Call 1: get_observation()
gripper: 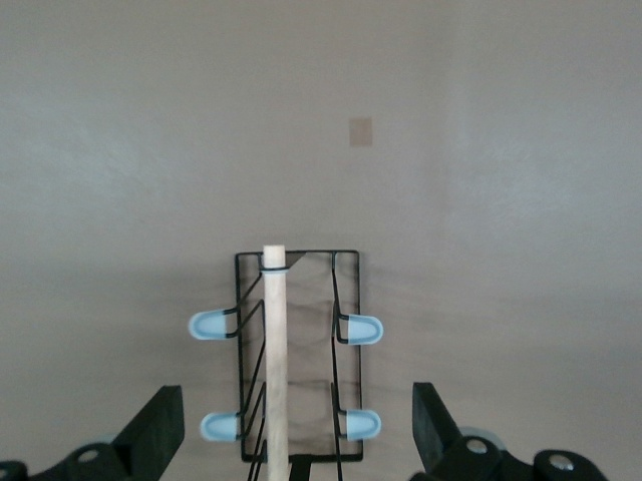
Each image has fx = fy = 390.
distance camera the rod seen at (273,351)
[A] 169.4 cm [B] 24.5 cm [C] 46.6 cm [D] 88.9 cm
B
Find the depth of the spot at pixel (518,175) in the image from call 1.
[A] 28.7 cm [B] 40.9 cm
B
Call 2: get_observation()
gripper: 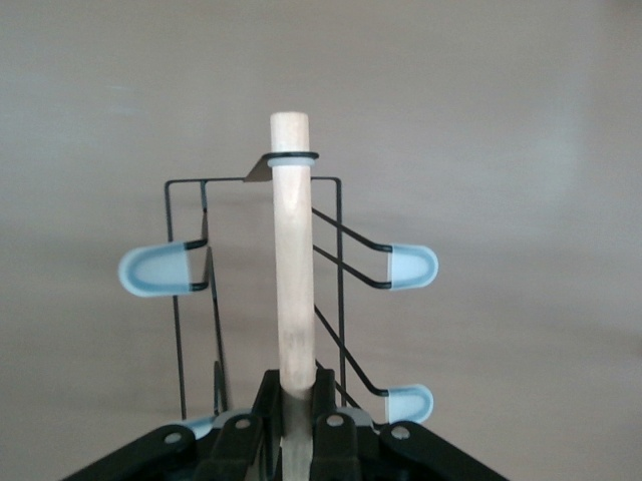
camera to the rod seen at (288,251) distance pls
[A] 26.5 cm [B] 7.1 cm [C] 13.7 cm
C
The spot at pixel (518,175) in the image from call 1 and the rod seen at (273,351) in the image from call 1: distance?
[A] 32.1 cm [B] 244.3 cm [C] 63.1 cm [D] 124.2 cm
A
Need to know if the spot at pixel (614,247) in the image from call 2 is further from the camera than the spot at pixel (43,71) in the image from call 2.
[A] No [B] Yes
B
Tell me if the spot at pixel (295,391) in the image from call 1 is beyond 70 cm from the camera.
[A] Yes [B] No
B
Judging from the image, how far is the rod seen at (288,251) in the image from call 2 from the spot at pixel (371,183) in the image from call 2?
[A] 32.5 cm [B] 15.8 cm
A
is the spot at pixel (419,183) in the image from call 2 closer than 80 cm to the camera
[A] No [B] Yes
B
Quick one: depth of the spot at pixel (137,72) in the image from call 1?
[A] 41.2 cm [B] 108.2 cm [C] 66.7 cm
A
